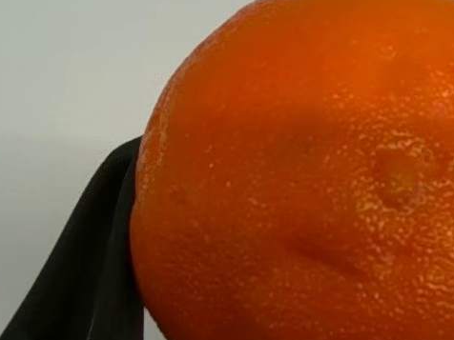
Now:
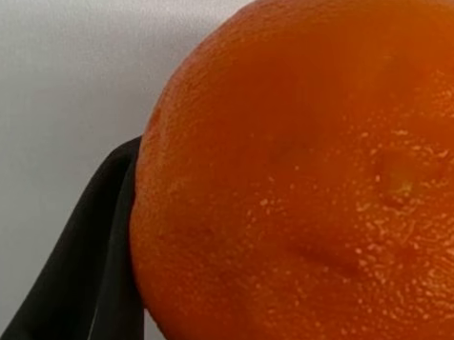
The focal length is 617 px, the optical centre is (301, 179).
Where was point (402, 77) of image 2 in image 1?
moved
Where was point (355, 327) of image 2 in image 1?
moved
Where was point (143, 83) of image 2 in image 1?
hidden
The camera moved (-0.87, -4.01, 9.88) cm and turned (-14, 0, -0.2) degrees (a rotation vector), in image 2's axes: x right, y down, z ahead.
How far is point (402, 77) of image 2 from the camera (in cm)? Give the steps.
In image 1: it moved, so can't triangulate
Estimated depth ≈ 7.2 cm
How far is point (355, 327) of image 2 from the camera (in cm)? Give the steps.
In image 1: it moved, so can't triangulate
Estimated depth ≈ 6.9 cm
